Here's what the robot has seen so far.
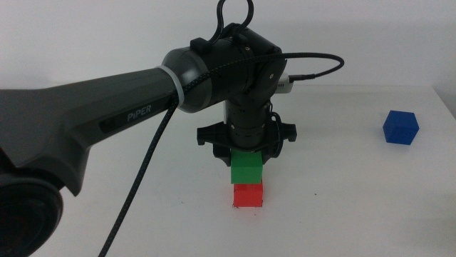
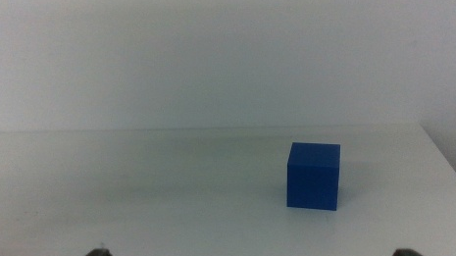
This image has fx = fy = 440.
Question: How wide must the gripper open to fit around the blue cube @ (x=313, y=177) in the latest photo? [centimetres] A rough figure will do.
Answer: Approximately 5 cm.

